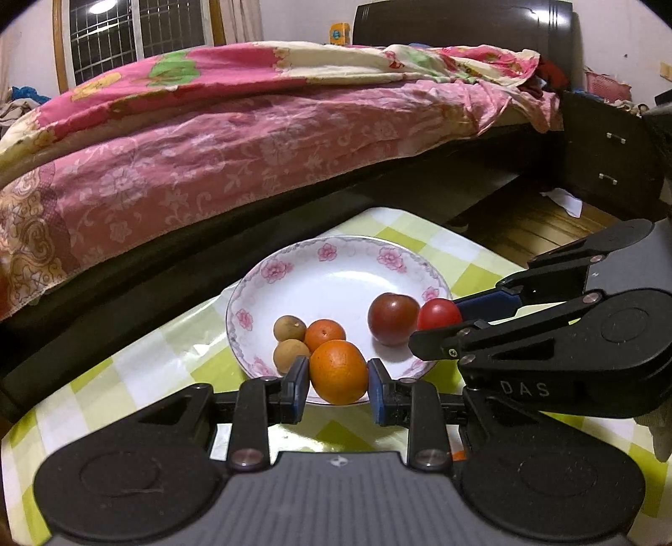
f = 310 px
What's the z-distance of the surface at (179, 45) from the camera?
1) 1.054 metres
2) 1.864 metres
2
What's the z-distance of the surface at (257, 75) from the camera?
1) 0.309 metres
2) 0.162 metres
1
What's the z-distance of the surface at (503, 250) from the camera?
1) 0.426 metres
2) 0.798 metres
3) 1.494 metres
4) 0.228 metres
2
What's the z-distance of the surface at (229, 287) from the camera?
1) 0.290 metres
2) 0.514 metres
1
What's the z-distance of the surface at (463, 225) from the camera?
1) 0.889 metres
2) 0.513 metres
1
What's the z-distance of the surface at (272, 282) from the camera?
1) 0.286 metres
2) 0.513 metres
1
